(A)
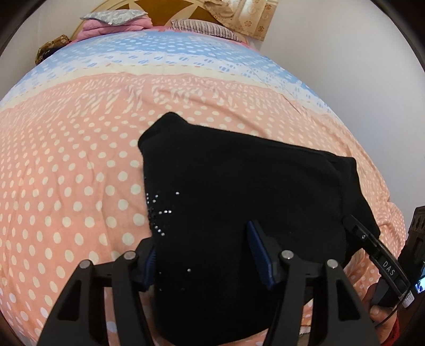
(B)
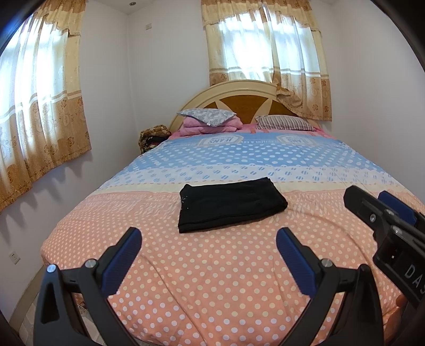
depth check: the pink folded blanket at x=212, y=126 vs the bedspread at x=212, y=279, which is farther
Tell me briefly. The pink folded blanket is farther.
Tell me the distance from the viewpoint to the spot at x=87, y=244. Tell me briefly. Roughly 13.0 in from the viewpoint.
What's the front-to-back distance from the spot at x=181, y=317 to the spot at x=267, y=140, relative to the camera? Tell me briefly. The spot at x=267, y=140 sits 35.4 in further back.
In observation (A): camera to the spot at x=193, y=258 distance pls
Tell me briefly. The depth is 3.8 in.
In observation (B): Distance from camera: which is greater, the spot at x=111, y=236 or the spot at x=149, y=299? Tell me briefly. The spot at x=111, y=236 is farther.
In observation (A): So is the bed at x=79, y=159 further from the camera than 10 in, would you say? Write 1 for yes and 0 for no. 0
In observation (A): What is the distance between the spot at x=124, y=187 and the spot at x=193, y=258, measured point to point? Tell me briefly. The distance is about 3.5 in.
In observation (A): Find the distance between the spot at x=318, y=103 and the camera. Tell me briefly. Estimated at 19.5 in.
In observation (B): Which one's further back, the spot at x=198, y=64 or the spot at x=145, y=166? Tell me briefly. The spot at x=198, y=64, I'd say.
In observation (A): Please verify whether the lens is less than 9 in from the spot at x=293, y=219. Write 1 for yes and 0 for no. 1
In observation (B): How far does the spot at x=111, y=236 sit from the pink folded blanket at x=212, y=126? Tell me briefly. Just about 47.2 in.
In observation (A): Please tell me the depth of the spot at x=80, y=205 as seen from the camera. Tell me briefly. Around 4.3 in.
